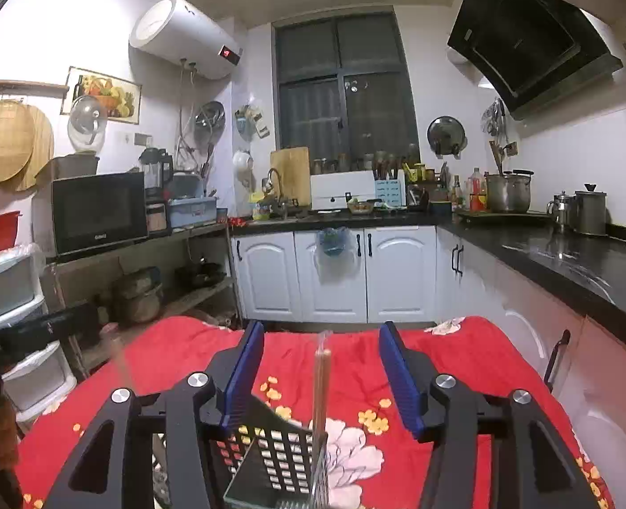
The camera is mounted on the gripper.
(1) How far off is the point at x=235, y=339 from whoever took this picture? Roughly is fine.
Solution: The camera is separated from the point at x=235, y=339 by 56 centimeters.
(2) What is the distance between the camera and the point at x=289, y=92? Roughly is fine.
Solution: Along the camera's viewing axis, the point at x=289, y=92 is 214 centimeters out.
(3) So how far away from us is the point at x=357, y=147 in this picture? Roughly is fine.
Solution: From the viewpoint of this photo, the point at x=357, y=147 is 206 centimeters away.
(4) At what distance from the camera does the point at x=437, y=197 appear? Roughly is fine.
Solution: The point at x=437, y=197 sits 172 centimeters from the camera.
